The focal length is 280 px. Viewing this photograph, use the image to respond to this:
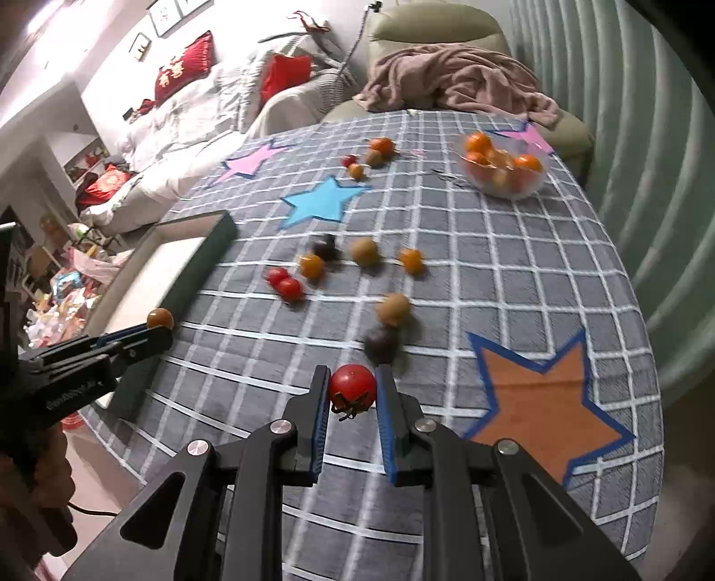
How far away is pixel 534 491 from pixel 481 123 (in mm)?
612

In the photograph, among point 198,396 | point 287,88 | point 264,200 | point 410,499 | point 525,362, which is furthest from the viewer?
point 287,88

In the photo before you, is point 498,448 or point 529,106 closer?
point 498,448

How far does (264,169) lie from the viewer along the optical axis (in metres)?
0.474

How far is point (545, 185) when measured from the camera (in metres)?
0.275

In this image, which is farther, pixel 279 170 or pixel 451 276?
pixel 279 170

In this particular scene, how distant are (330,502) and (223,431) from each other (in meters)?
0.100

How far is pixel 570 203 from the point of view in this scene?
0.799 feet

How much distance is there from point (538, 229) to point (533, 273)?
0.226 ft

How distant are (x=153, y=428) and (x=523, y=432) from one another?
1.005 feet

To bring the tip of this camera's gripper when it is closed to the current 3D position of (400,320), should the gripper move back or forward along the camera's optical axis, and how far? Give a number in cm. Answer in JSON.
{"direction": "forward", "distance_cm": 6.3}

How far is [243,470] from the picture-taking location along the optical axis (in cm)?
5.5

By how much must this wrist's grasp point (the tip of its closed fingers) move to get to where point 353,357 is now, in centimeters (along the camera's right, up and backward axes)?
(0.1, -0.2, -7.0)

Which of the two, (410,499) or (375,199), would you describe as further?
(375,199)

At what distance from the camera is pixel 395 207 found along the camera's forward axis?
0.297m

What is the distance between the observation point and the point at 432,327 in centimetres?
20.0

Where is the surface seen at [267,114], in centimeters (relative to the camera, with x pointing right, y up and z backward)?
(-32.3, 73.5, -83.8)

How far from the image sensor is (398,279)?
0.768 ft

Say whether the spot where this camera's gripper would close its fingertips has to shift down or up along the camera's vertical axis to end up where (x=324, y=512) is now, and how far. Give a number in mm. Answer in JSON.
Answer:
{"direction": "down", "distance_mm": 93}

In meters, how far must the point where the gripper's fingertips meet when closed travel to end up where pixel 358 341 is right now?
0.078

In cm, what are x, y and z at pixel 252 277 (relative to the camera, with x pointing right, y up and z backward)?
(-10.5, 2.9, -27.8)

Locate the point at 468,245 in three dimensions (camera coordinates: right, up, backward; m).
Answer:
(0.112, 0.057, -0.240)

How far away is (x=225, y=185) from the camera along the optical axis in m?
0.481

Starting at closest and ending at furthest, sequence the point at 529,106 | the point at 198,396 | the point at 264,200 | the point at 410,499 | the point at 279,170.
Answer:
1. the point at 410,499
2. the point at 198,396
3. the point at 264,200
4. the point at 279,170
5. the point at 529,106

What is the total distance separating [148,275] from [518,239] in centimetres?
50.2

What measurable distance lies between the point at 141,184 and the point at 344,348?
202.3cm

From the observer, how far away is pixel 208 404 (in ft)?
0.656
